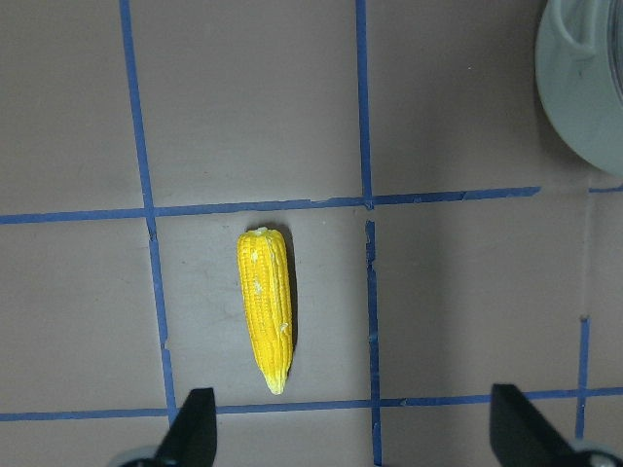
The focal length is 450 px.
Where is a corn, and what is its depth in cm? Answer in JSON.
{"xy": [263, 263], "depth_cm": 45.4}
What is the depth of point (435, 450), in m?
0.540
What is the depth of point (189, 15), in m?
0.456
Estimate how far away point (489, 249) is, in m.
0.496
